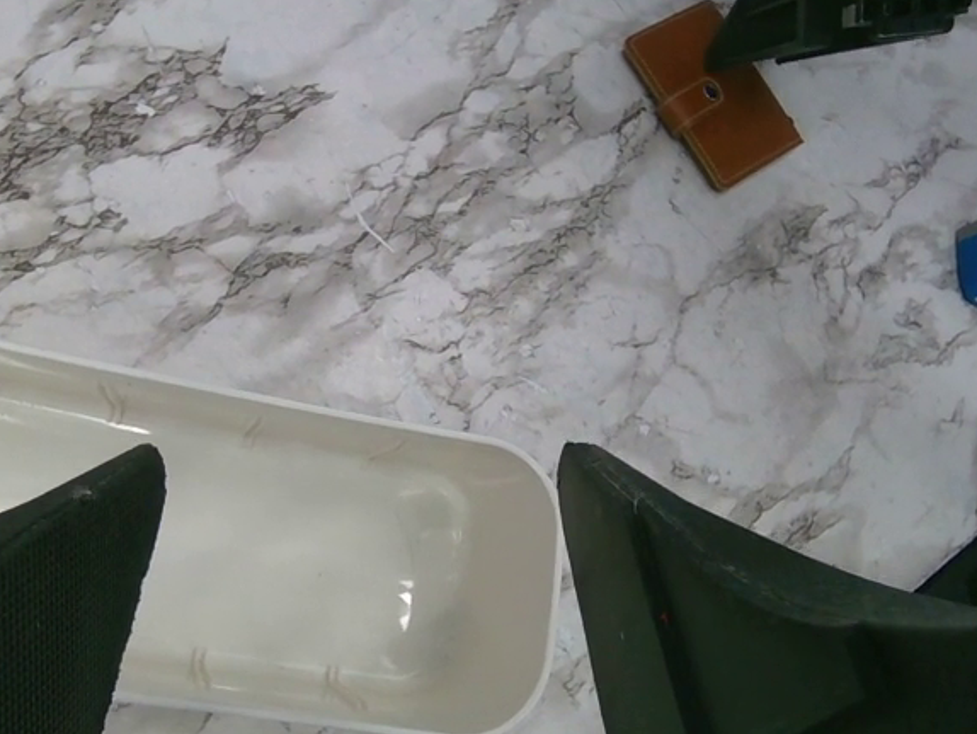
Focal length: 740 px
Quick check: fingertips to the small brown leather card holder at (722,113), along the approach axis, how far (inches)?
Approximately 11.9 inches

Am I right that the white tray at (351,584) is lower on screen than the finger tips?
Yes

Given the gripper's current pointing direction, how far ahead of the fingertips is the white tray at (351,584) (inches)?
Approximately 2.0 inches

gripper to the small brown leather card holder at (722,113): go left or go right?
Right

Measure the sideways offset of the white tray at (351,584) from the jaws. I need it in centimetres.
1.2 centimetres left

